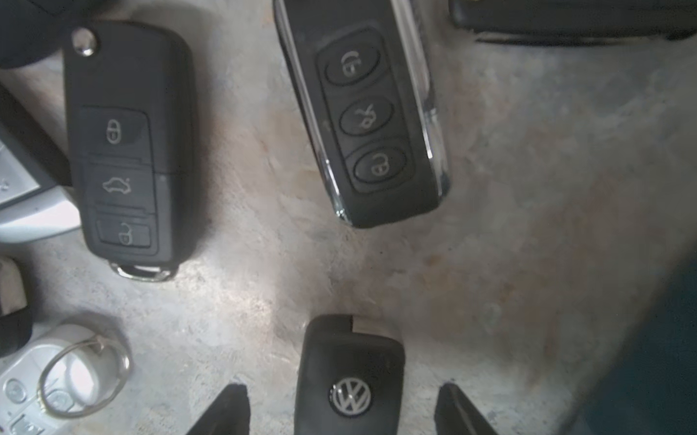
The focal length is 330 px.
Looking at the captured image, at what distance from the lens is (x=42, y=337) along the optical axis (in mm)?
118

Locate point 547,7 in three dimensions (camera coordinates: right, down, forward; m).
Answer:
(0.046, -0.046, 0.077)

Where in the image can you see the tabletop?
[518,204]

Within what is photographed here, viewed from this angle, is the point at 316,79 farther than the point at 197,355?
No

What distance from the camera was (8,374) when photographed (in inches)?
4.58

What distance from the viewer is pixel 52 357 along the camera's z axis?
0.378 ft

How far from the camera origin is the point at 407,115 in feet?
0.266

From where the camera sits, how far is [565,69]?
97 millimetres

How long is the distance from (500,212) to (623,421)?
7.1 centimetres

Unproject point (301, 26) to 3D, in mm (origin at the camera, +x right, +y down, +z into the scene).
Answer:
(-12, -44, 79)

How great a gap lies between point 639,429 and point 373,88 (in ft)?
0.402

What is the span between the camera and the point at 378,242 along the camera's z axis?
0.111m

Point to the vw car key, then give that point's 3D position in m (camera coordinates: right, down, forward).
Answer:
(348, 432), at (0.000, 0.063, 0.105)

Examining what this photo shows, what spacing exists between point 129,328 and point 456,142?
0.439ft

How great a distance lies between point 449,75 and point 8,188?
13.8cm

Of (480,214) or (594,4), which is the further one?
(480,214)

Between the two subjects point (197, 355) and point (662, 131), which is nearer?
point (662, 131)

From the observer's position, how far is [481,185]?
10.6 cm

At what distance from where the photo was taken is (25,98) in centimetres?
10.3
